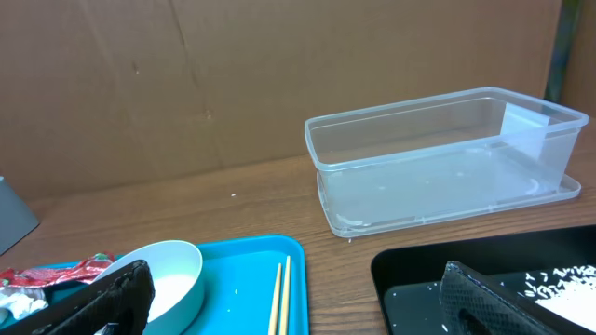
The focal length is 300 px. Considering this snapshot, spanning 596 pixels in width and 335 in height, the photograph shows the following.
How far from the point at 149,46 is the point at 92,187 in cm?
34.3

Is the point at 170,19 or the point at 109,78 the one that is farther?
the point at 109,78

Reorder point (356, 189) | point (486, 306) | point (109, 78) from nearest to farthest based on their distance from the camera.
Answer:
point (486, 306), point (356, 189), point (109, 78)

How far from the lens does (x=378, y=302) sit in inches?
11.30

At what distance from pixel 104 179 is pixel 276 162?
1.232 feet

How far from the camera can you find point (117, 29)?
0.52 m

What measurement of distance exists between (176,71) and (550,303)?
0.61m

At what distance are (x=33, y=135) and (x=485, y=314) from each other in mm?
788

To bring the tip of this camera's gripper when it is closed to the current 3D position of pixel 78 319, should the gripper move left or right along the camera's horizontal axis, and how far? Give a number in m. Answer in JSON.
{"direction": "left", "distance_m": 0.046}

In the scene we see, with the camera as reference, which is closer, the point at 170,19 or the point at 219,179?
the point at 170,19

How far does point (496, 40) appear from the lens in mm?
553

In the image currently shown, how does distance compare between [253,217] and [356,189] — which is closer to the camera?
[356,189]

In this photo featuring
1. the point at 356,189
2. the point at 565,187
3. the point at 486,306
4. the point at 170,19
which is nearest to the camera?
the point at 486,306

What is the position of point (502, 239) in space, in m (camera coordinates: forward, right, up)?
(0.281, 0.194, -0.069)

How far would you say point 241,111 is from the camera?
1.951 feet

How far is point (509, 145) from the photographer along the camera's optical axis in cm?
33.6

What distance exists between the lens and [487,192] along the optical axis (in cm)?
37.1

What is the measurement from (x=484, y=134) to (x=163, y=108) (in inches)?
22.99

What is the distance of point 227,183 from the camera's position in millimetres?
579

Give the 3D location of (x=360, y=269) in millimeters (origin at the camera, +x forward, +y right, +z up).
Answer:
(330, 72, -113)

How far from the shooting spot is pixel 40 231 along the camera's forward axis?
54.1cm

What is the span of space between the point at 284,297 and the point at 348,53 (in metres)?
0.44

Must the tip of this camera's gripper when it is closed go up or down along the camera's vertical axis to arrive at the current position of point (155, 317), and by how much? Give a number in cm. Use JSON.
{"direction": "down", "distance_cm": 9.5}

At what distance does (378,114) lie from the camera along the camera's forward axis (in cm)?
48.3

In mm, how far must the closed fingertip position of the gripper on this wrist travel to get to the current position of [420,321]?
224

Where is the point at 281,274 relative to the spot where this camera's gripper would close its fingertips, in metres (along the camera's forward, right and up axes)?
(0.243, -0.015, -0.086)

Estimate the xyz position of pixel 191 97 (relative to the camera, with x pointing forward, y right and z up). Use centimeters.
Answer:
(57.8, -19.9, 13.2)
